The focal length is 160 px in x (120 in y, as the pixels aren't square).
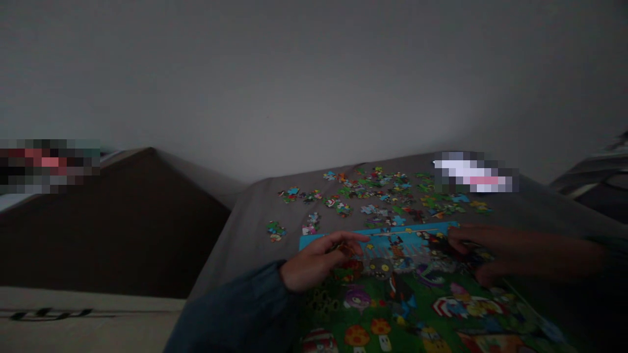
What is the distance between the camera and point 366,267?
0.829 ft

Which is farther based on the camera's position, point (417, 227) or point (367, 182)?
point (367, 182)

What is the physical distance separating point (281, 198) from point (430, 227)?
0.343 metres

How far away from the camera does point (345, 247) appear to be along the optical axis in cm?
25.6

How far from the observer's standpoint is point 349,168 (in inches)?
18.47

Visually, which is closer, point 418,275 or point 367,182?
point 418,275

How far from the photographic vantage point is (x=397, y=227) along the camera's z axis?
30.4cm

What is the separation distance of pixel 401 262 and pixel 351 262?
0.254ft

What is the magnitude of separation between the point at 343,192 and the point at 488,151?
460mm

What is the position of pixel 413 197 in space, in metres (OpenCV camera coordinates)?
(0.214, 0.062, 0.357)

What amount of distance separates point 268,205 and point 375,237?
0.903ft

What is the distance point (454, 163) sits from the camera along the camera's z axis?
404 mm

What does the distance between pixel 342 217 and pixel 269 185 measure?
268 millimetres

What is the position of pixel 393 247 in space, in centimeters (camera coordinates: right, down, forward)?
(13.0, 16.2, 27.2)

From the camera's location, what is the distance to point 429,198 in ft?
1.128

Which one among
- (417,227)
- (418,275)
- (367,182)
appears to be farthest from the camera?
(367,182)

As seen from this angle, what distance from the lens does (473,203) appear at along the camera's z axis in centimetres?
31.8

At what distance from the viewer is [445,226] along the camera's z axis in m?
0.289

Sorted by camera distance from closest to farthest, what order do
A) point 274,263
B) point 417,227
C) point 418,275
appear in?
1. point 274,263
2. point 418,275
3. point 417,227

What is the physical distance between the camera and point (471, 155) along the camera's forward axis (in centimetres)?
48.9

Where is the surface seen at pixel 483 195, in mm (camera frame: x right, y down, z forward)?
(349, 52, 332)

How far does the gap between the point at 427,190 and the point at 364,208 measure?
16.0cm
